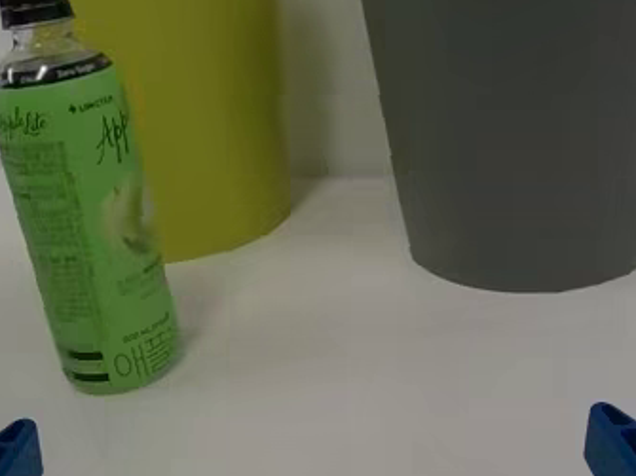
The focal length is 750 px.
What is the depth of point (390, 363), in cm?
38.2
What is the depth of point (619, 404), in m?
0.329
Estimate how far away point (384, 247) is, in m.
0.515
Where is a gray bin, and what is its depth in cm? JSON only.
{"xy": [534, 61], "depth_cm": 37.1}
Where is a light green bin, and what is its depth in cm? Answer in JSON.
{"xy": [181, 73], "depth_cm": 47.6}
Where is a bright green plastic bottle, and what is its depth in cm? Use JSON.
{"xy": [76, 192], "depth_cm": 33.9}
